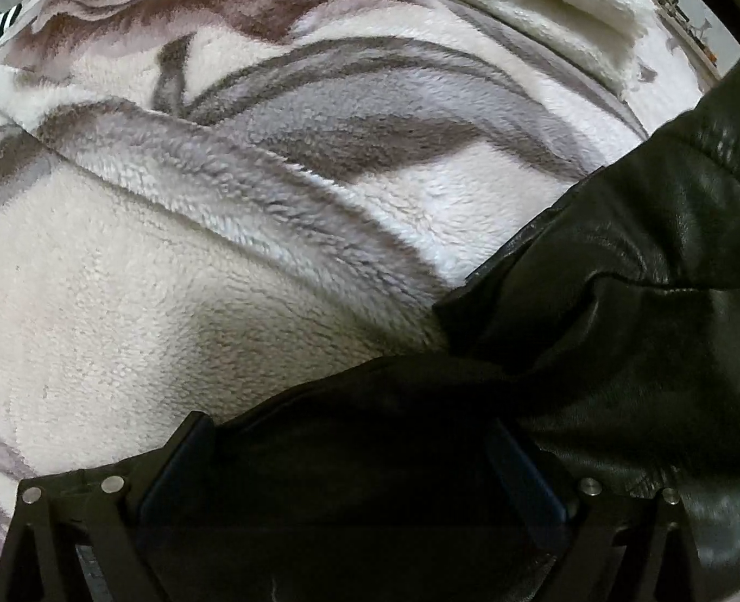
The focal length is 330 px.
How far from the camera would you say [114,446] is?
8.9 centimetres

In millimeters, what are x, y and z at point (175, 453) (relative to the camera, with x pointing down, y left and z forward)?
(42, 54, 74)

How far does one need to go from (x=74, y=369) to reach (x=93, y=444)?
31 millimetres

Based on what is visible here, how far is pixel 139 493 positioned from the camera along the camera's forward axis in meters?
0.056

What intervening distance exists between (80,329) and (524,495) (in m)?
0.165

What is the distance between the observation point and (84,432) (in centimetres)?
8.7

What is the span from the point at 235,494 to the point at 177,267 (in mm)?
84

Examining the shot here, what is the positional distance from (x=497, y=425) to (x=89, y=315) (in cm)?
15.8

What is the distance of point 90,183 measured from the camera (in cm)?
10.1

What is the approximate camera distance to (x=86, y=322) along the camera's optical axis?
0.094 meters

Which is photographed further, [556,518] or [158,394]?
[158,394]

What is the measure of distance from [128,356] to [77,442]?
4.8cm

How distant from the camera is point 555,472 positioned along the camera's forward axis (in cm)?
7.2

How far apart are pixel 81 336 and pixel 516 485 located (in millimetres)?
162

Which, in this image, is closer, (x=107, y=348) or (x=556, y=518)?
(x=556, y=518)

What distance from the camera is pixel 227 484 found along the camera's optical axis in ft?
0.315

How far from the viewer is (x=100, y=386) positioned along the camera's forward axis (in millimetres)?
92

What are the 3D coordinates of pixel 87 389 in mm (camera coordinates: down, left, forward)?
(33, 108, 90)

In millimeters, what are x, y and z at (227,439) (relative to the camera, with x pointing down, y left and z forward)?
(50, 51, 105)

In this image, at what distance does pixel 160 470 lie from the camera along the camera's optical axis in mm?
66

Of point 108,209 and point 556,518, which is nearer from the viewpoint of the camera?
point 556,518
